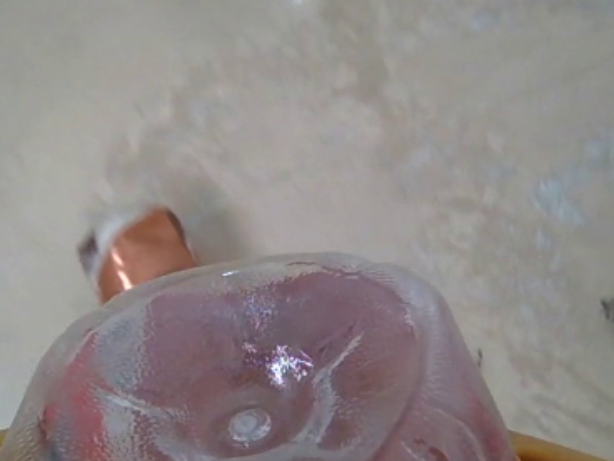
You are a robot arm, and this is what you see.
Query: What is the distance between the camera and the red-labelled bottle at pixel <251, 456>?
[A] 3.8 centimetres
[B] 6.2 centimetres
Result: [B] 6.2 centimetres
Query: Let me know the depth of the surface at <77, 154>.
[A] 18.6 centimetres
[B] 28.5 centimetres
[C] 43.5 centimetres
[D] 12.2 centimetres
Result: [C] 43.5 centimetres
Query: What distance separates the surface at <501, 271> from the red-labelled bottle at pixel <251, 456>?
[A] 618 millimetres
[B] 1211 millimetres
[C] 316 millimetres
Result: [C] 316 millimetres
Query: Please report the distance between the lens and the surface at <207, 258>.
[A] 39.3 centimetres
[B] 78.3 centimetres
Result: [A] 39.3 centimetres
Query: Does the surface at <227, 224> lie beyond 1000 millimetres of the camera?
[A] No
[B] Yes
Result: [A] No
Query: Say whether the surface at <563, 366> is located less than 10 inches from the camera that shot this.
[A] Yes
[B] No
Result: [B] No
